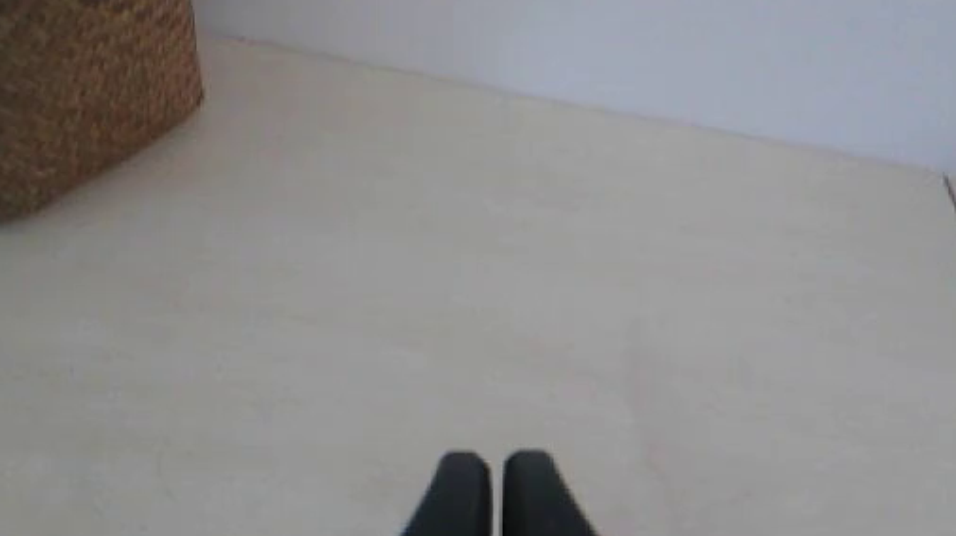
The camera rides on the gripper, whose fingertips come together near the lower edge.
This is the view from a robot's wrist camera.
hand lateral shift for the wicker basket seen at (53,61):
219 mm to the left
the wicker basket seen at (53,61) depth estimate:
460 mm
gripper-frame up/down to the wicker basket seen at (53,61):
6 mm up
